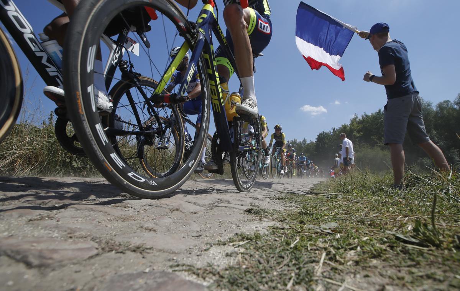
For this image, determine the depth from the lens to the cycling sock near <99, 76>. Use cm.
115.4
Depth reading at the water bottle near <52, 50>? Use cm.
116.6
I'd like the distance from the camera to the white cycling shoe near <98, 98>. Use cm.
107.0
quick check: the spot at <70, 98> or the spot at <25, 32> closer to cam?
spot at <70, 98>
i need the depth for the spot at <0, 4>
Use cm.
108.2
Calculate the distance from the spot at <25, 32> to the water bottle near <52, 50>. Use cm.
11.8
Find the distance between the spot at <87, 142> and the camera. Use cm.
88.9
